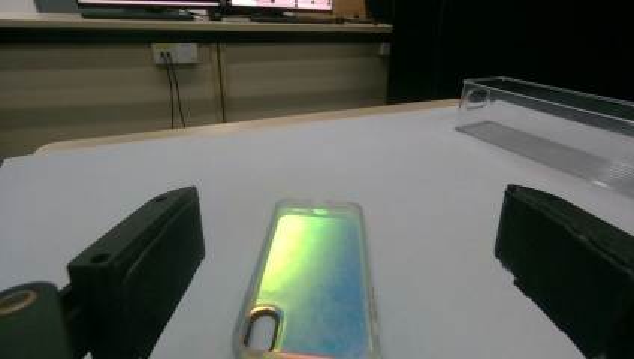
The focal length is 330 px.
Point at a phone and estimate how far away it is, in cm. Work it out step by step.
Location: (317, 287)
Endpoints: (251, 278), (370, 278)
Apparent span = 370 − 251 = 119 px
True span ≈ 7.9 cm
Depth = focal length × true span ÷ apparent span = 330 × 7.9 ÷ 119 = 21.9 cm
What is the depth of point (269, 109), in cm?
165.5
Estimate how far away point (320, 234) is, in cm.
25.8
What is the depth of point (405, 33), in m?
1.363
